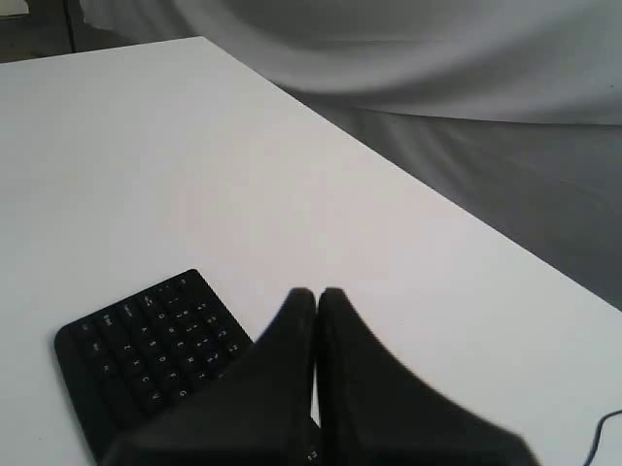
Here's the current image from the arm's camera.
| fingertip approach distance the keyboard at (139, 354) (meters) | 0.254 |
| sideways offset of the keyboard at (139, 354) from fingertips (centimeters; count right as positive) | -14.9 |
